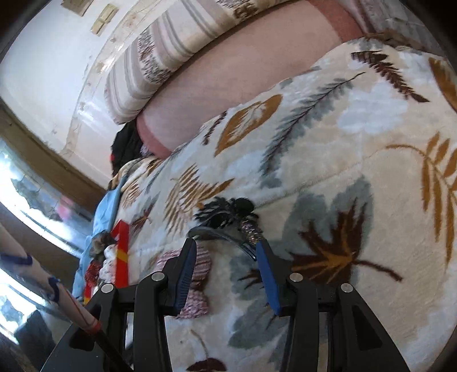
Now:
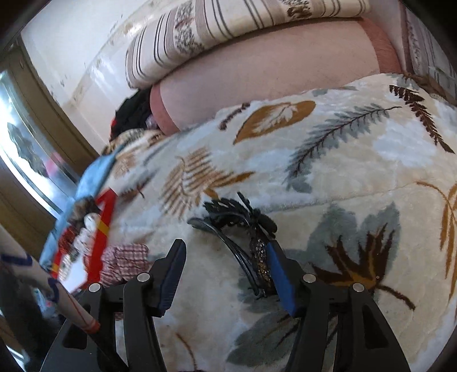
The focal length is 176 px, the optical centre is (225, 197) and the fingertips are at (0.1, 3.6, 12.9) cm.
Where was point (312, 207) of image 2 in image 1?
[283, 199]
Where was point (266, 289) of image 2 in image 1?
[253, 278]
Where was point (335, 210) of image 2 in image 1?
[304, 197]
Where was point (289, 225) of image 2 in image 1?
[266, 219]
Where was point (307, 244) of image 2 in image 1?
[282, 234]
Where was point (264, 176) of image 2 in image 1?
[241, 180]
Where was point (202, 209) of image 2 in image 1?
[194, 221]
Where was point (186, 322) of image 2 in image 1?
[196, 318]
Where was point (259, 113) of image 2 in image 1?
[234, 120]
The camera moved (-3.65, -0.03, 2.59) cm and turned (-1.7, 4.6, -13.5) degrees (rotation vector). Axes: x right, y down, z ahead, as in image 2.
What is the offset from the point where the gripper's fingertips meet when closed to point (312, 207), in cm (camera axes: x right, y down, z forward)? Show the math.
Same point in image 1: (283, 199)
Lens distortion: too large to triangulate
Depth by eye ~ 14.6 cm
Right of the camera ~ 7.9 cm
Down from the camera ~ 0.9 cm
From the fingertips = (right, down, depth) - fingertips = (7.9, 0.9, 14.6) - (0.1, 3.6, 12.9) = (7.8, -2.7, 1.7) cm
Would closing now pinch that exact spot? no
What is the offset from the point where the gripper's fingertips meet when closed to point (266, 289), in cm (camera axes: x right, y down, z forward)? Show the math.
Same point in image 1: (253, 278)
Lens distortion: too large to triangulate
Depth by eye ~ 11.3 cm
Right of the camera ~ 3.0 cm
Down from the camera ~ 6.7 cm
From the fingertips = (right, down, depth) - fingertips = (3.0, 6.7, 11.3) - (0.1, 3.6, 12.9) = (2.9, 3.1, -1.6) cm
Would closing now pinch that exact spot? no
